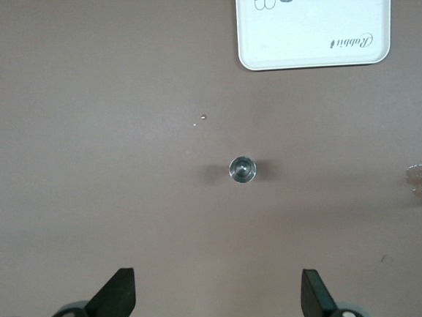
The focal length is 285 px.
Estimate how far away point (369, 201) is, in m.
0.62
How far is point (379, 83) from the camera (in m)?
0.59
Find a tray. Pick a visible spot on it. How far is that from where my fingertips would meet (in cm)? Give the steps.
Where the fingertips would meet: at (218, 286), depth ~ 16.4 cm
Tray: at (314, 35), depth ~ 57.7 cm
Ahead = object depth - fingertip depth = 57.7 - 16.4 = 41.3 cm
Right of the fingertips ~ 17.1 cm
Down from the fingertips ~ -35.6 cm
Straight-line distance = sqrt(ahead**2 + right**2 + down**2) = sqrt(41.3**2 + 17.1**2 + (-35.6)**2) = 57.1 cm
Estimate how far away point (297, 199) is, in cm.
62.3
